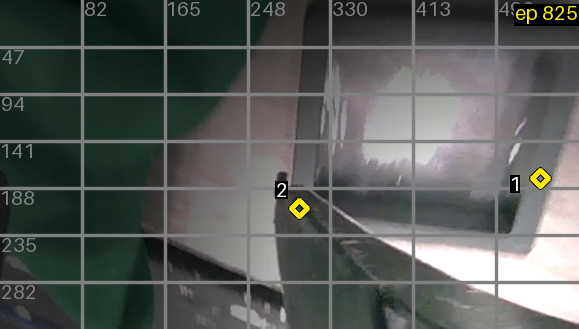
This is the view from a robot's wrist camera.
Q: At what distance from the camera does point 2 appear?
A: 130 mm.
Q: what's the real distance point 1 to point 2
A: 94 mm.
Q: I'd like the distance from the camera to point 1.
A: 198 mm.
